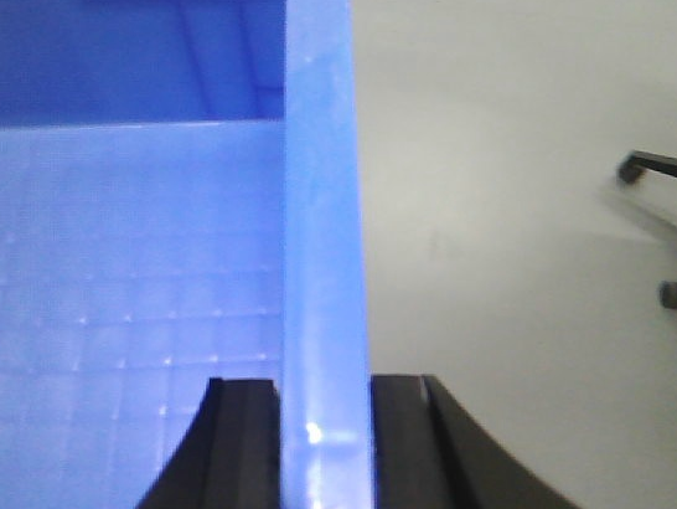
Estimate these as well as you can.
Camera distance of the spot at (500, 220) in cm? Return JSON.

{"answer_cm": 145}

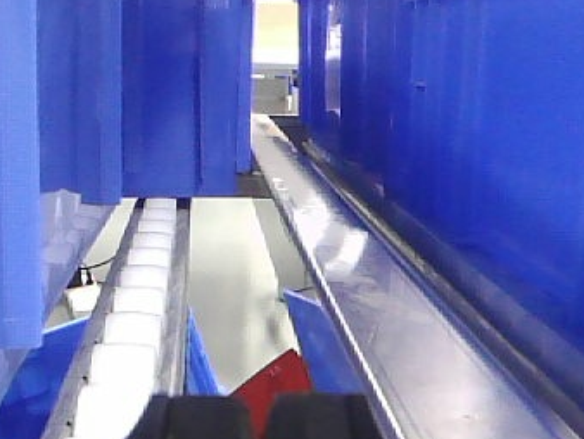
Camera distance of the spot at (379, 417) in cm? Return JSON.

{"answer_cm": 27}

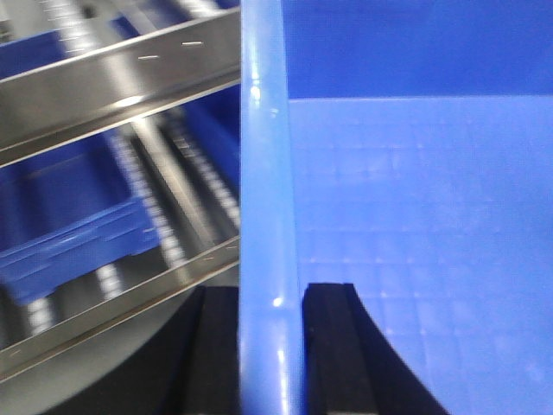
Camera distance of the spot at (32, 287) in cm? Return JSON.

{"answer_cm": 85}

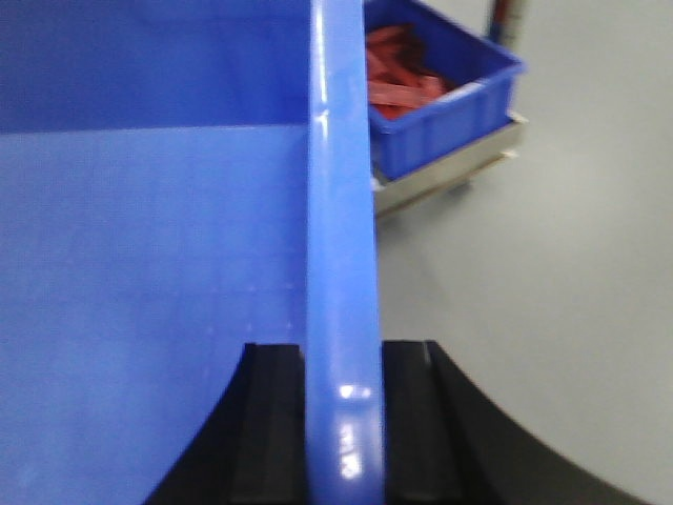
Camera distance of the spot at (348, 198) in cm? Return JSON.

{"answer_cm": 11}

